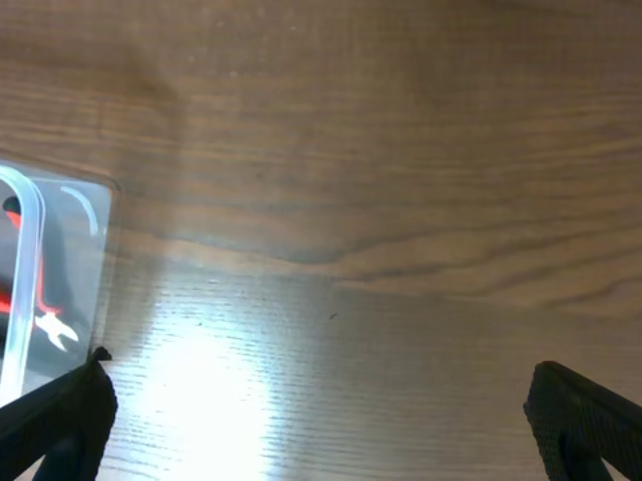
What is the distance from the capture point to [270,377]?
311 millimetres

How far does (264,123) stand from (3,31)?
186 millimetres

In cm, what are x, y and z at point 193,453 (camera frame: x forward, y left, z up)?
(32.1, 9.5, -15.9)

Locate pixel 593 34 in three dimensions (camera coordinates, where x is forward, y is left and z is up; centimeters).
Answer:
(27.2, -17.1, 13.0)

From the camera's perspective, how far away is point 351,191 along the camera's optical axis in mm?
291

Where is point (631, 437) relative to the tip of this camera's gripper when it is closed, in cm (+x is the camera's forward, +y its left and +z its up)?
(-3.0, -4.8, 0.5)

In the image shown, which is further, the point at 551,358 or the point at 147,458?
the point at 147,458

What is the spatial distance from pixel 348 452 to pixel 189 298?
16.0 centimetres

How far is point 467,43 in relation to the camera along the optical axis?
10.84 inches

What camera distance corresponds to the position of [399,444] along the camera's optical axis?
0.314m

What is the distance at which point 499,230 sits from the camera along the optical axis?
29.0cm

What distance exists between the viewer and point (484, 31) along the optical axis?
27.4 centimetres

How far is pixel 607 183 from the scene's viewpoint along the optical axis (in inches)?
11.16

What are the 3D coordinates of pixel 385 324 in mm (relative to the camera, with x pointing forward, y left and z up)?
(302, -45, -58)

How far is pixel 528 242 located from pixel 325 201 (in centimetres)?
13.9

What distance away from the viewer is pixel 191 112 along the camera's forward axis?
288 mm

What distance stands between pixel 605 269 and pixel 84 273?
0.359 m

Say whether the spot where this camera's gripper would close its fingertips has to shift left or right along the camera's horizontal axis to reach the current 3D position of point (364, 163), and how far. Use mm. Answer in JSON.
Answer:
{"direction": "right", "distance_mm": 30}

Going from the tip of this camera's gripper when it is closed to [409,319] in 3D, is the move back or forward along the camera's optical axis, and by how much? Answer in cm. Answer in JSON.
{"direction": "forward", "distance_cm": 20.6}

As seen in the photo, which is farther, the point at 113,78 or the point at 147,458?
the point at 147,458

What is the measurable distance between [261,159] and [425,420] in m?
0.217

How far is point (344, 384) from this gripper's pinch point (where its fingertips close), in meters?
0.225

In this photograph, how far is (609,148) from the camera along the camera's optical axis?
0.280 meters

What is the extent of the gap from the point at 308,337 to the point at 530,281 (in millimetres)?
156
